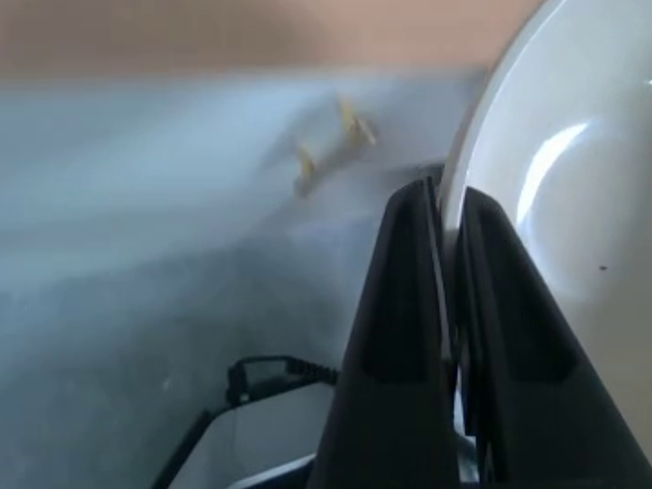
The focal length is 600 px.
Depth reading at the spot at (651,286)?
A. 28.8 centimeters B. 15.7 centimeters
B.
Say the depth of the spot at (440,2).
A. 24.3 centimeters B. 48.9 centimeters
A.
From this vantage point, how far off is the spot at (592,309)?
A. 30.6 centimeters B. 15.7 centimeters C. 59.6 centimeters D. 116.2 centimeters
B.
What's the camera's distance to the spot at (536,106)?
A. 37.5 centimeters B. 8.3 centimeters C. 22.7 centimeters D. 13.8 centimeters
D.
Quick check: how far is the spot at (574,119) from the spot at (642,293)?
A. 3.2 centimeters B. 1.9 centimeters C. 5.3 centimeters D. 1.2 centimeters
C.
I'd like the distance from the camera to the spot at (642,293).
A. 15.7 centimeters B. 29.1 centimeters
A.
